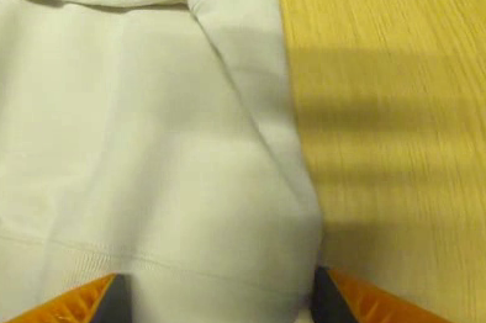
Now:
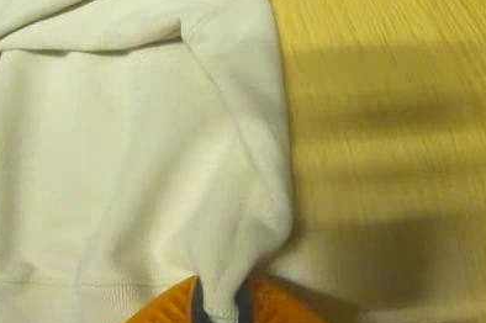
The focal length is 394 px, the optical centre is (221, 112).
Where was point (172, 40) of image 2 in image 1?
[174, 4]
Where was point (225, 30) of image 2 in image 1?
[232, 1]
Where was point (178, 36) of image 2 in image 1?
[182, 1]
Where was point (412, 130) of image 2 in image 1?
[399, 120]
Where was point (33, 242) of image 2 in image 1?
[2, 191]
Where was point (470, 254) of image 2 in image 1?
[443, 247]
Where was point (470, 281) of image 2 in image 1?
[441, 274]
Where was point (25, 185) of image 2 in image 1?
out of view
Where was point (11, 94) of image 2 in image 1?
out of view
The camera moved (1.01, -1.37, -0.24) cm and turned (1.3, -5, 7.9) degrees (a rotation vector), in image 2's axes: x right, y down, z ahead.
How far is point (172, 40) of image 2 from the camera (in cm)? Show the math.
Match in image 1: (174, 4)
Lens distortion: too large to triangulate
Estimated depth ~ 21.5 cm
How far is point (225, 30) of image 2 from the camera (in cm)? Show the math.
Match in image 1: (232, 1)
Lens distortion: too large to triangulate
Estimated depth ~ 20.4 cm
